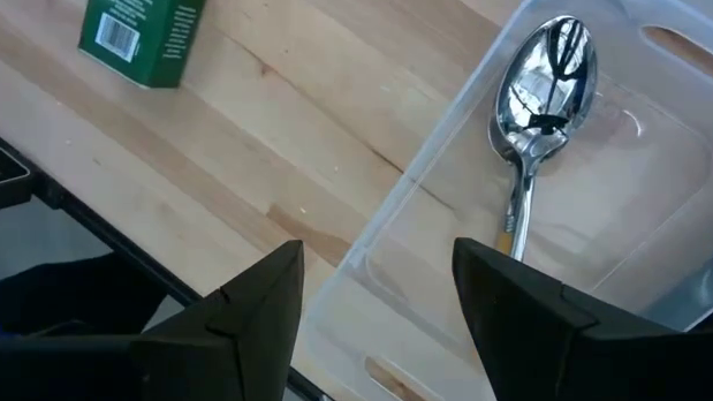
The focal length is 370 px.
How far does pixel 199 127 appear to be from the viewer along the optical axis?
26.0cm

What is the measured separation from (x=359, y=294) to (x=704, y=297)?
0.639 feet

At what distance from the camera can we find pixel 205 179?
0.270m

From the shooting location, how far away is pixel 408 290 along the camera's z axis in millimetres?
252

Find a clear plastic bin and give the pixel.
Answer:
[606,221]

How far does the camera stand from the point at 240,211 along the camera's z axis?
270 mm

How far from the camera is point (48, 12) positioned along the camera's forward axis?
0.875ft

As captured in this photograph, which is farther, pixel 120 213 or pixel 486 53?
pixel 120 213

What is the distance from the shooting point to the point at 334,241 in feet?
0.842

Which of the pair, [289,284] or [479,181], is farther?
[479,181]

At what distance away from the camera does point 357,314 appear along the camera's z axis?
0.267 m

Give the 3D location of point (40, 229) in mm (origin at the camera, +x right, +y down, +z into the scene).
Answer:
(-283, 26, 329)

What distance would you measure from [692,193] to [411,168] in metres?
0.145

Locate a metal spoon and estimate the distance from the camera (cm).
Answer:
(537, 95), 18.3 cm

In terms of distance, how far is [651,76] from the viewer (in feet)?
0.607

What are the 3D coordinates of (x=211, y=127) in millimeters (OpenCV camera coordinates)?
(-100, -51, 258)

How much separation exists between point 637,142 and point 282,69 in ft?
0.664

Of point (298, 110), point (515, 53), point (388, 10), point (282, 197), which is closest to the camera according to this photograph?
point (515, 53)

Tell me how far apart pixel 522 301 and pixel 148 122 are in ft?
0.916
